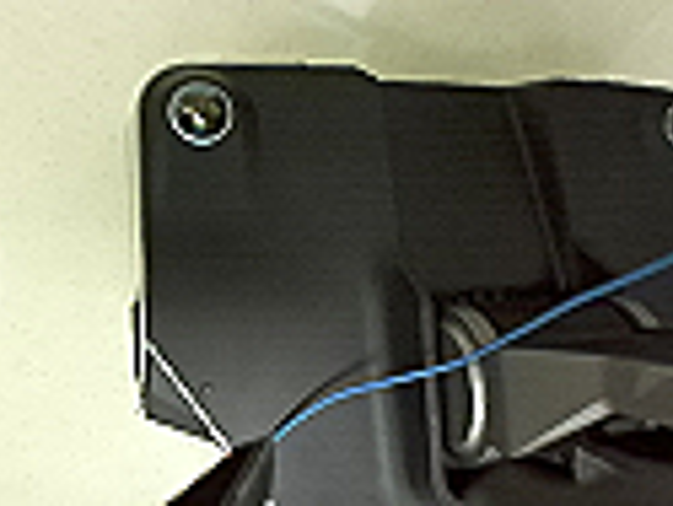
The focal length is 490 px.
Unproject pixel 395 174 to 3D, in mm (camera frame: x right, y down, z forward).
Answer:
(61, -80, 498)

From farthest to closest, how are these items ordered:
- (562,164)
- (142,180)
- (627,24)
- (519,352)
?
(627,24)
(562,164)
(142,180)
(519,352)

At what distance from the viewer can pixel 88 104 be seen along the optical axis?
0.67 metres

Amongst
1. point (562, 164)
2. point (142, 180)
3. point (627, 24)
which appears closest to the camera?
point (142, 180)

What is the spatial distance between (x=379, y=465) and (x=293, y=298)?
0.15 metres

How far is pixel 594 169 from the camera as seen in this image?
52.4 cm

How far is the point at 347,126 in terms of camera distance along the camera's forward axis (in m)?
0.46

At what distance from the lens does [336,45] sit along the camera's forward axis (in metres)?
0.77

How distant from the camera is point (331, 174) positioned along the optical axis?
44.9 cm

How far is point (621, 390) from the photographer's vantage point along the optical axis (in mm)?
266

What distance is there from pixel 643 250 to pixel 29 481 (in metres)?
0.78

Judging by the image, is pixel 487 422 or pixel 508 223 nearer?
pixel 487 422

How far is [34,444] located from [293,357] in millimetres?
437

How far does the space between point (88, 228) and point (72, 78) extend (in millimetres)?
206

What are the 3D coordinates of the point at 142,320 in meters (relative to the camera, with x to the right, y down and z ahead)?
(-0.158, 0.055, 0.401)

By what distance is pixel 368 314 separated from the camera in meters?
0.43

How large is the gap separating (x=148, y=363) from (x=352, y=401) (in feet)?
0.56

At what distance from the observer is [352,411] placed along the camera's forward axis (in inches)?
16.06

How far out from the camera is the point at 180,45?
702 mm

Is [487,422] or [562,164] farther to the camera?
[562,164]

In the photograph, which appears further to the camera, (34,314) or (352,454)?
(34,314)

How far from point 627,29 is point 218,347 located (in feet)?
3.04

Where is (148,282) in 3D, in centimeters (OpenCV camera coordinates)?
(-15.4, 2.4, 40.3)
